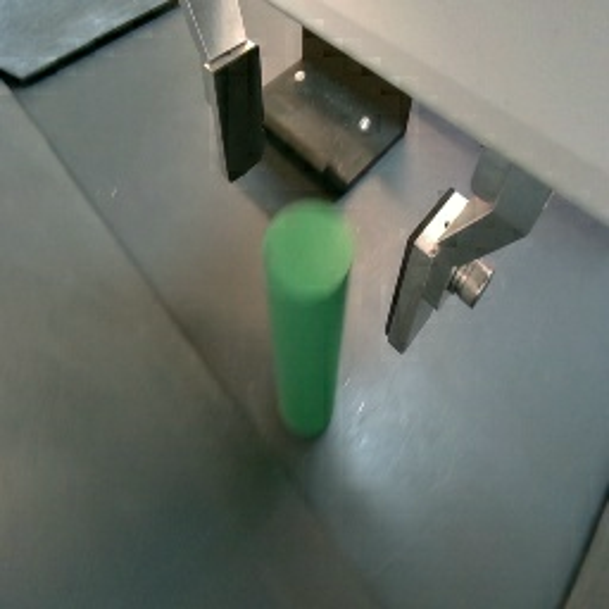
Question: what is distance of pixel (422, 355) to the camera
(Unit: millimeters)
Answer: 225 mm

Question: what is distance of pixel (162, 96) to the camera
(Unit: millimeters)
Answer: 346 mm

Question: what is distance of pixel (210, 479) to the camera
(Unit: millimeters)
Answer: 158 mm

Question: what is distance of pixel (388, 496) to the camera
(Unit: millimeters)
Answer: 191 mm

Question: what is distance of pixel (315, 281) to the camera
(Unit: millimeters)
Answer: 124 mm

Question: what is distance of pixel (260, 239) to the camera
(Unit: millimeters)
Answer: 268 mm

